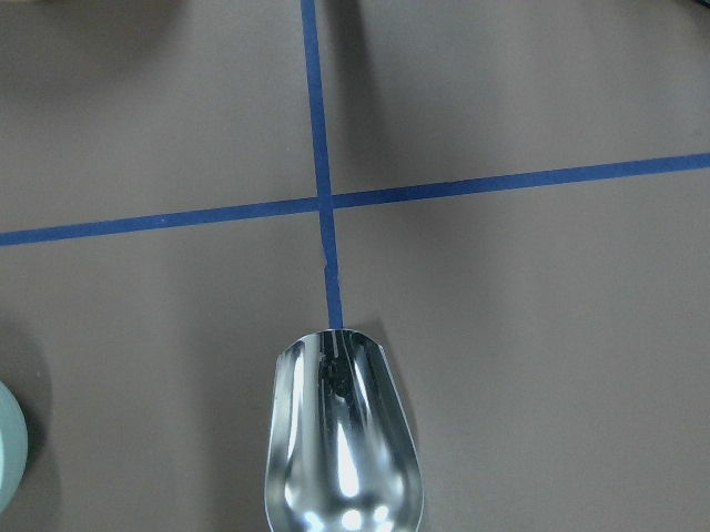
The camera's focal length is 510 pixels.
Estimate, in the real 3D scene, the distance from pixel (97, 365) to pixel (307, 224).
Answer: 7.2 in
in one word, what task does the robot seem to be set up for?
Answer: scooping
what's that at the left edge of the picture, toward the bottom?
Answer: part of a round, pale teal object
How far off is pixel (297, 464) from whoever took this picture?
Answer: 12.8 in
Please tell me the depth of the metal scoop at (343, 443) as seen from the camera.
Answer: 12.8 in
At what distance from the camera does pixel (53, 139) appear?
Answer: 15.0 in
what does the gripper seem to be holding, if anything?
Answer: looks like a shiny metal scoop
